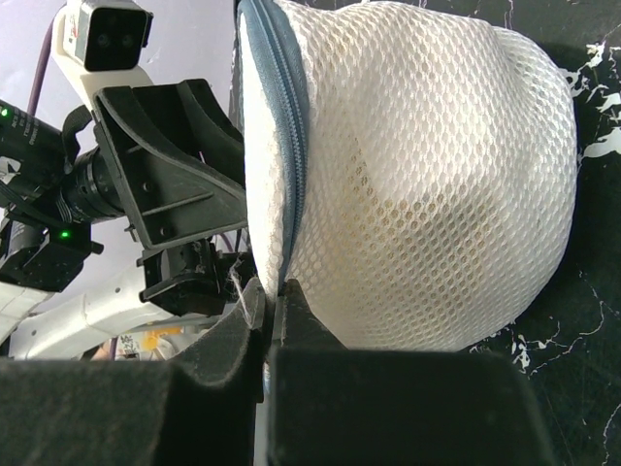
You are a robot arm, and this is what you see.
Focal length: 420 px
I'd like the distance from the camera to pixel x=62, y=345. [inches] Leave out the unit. 18.2
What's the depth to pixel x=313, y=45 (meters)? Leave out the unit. 0.118
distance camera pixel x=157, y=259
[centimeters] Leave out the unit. 46.4
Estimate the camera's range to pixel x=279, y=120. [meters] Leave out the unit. 0.110
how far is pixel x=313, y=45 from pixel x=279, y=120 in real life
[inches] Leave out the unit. 1.0
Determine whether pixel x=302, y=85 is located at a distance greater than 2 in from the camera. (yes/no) yes
